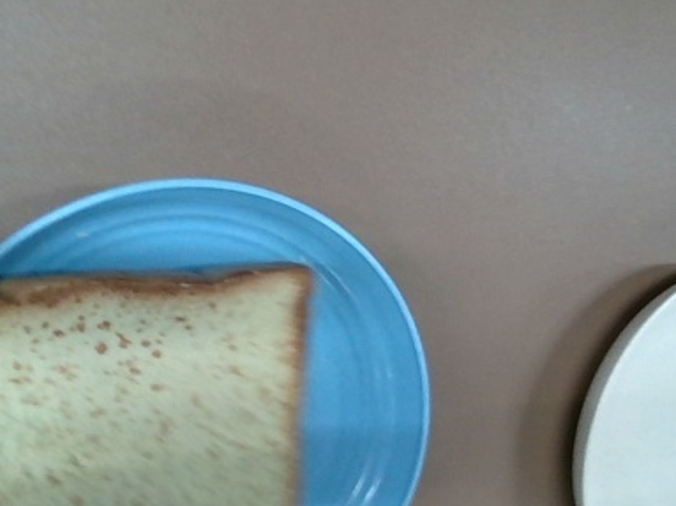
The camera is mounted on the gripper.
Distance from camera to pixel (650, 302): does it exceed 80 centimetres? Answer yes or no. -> No
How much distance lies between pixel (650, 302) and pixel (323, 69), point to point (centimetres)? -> About 21.0 centimetres
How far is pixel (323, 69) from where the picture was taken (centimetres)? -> About 28.1 centimetres
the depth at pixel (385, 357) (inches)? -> About 11.6 inches
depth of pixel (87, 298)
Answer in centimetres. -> About 21.8 centimetres
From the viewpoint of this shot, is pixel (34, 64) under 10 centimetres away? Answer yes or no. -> No
